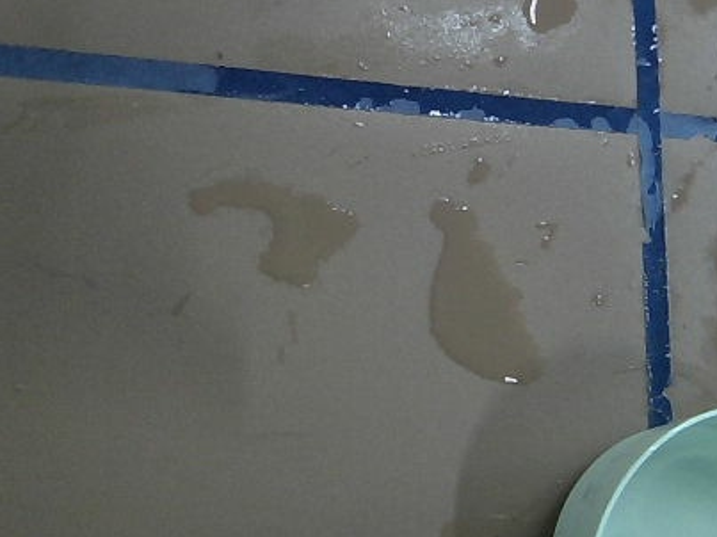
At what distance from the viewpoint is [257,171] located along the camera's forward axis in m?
0.266

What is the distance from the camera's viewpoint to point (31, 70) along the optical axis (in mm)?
252

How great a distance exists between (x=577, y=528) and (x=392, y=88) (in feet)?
0.510

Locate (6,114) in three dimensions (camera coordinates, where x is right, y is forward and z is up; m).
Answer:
(-0.102, 0.249, 0.045)

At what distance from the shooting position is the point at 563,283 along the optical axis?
29.0 cm

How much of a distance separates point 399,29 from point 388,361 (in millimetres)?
113

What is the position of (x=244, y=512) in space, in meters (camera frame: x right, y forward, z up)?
(-0.035, 0.255, -0.075)

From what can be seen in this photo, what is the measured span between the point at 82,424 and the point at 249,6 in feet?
0.458

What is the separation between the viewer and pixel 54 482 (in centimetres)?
24.2

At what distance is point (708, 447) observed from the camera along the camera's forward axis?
28.1cm

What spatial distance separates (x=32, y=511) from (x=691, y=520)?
215 millimetres

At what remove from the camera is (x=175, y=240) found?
0.258 meters

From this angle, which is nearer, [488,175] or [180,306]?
[180,306]

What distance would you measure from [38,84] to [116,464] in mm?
115

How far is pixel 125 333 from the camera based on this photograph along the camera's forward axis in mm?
251

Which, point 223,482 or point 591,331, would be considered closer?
point 223,482

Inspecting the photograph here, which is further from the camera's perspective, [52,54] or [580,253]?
[580,253]

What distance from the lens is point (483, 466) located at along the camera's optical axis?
27.6cm

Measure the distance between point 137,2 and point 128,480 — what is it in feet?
0.477

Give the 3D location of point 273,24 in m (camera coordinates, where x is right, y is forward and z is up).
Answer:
(-0.028, 0.272, 0.080)

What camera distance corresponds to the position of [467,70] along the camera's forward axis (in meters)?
0.288
